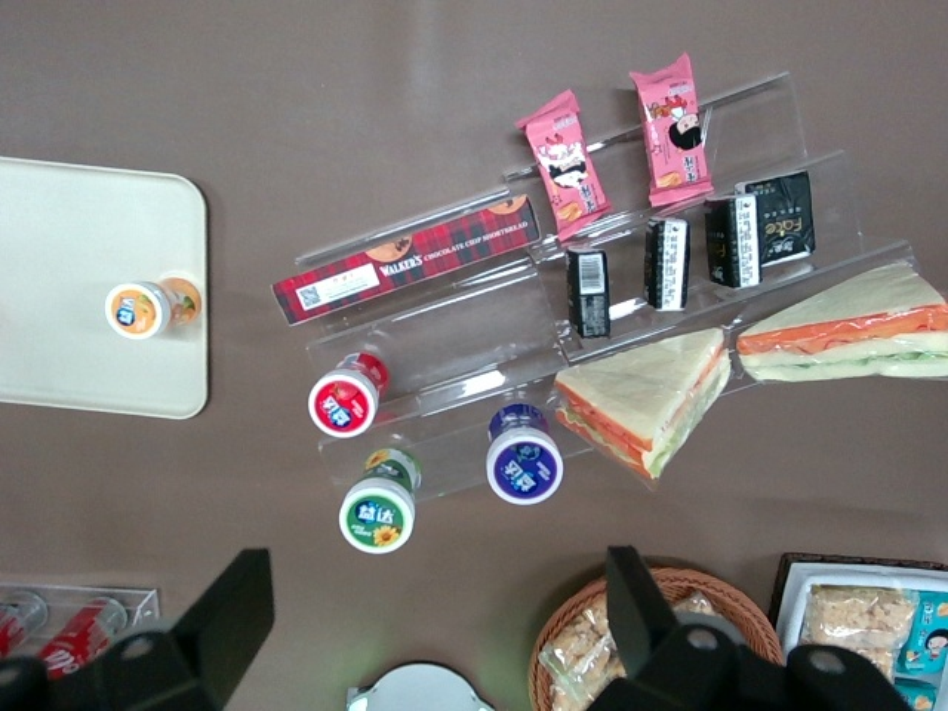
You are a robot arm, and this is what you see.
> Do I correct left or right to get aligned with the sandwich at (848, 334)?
Right
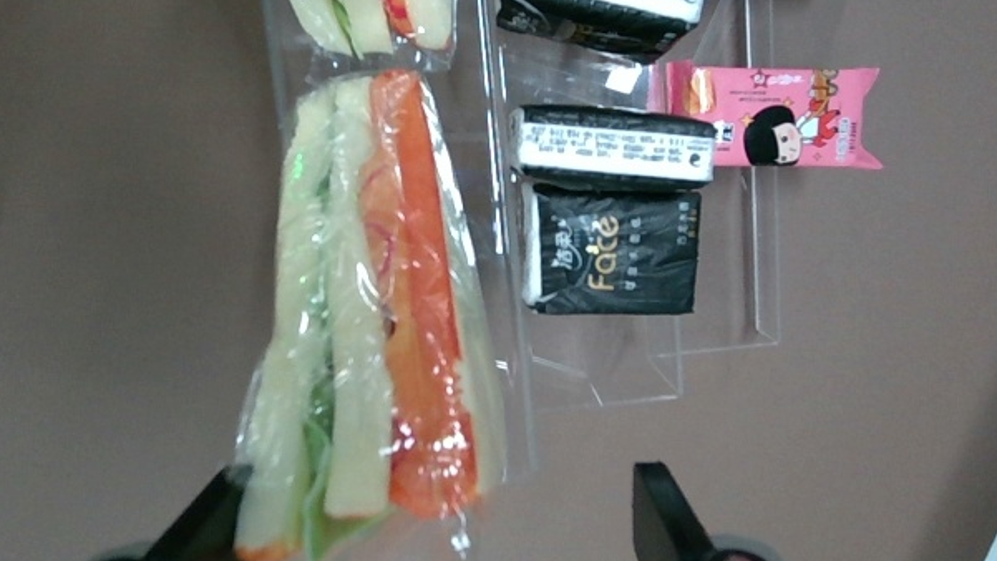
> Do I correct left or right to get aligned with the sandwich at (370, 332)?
Left
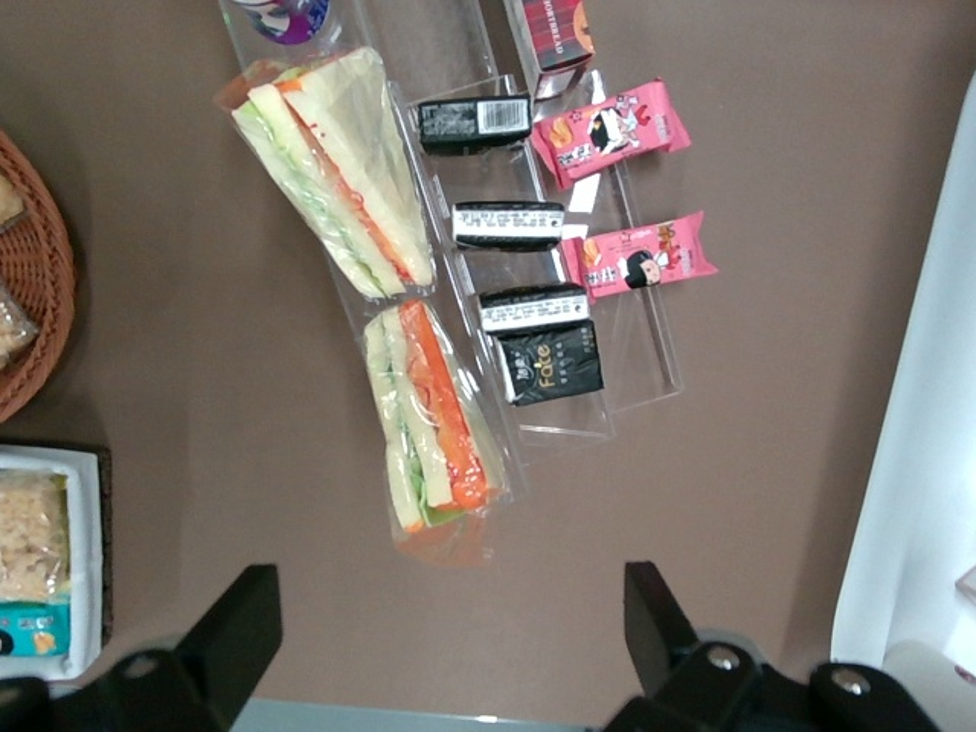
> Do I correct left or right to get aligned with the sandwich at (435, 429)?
Left
